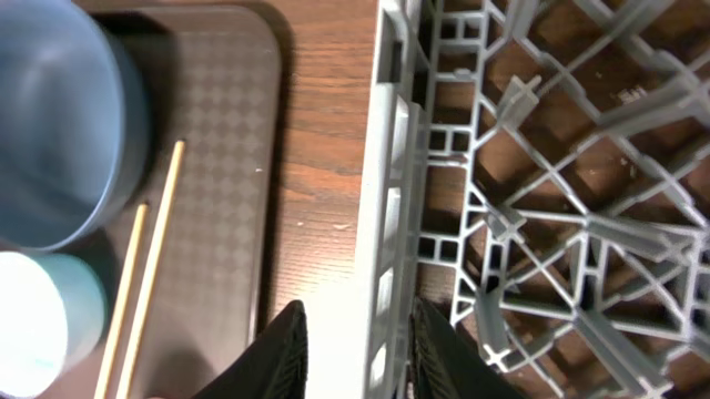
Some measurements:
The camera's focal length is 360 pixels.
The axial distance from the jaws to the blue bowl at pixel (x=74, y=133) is 25.1cm.
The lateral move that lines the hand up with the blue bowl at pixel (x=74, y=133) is 25.8cm to the left.
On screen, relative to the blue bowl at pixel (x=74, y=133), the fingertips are lower.
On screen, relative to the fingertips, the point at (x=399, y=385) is lower.
